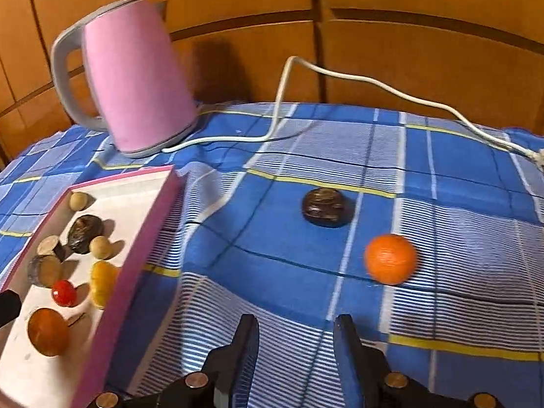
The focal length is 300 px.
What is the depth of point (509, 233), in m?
0.247
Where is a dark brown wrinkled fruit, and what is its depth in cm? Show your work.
Pixel: (324, 205)
Edges: (325, 227), (329, 187)
Span in the image = sqrt((329 - 325)^2 + (227 - 187)^2) = 40 px
Actual span ≈ 3.8 cm
Distance from the camera = focal length * actual span / span in the image = 300 * 3.8 / 40 = 28.5 cm
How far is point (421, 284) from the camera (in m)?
0.226
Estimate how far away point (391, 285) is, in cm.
22.1
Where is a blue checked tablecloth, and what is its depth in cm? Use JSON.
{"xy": [473, 292], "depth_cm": 21.3}
